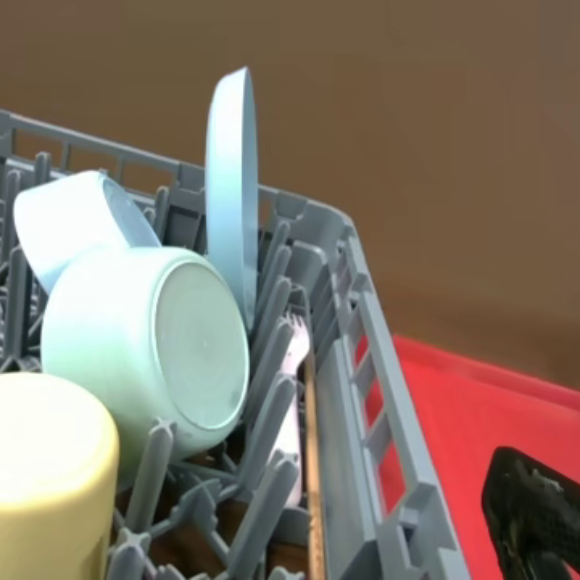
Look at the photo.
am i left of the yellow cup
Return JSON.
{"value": false}
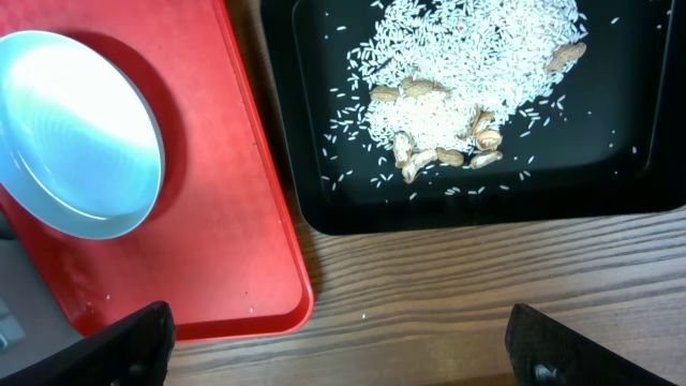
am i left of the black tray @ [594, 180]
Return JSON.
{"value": true}
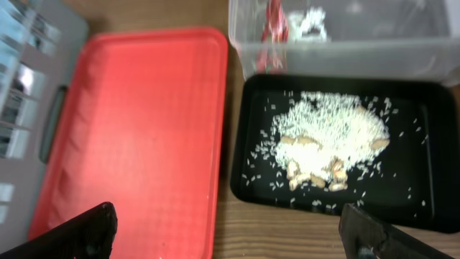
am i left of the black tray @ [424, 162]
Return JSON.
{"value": true}
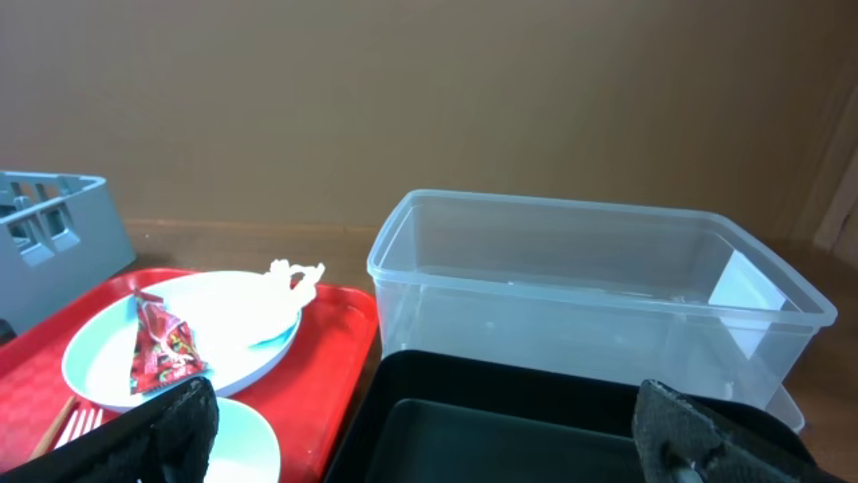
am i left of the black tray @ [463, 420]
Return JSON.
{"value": true}
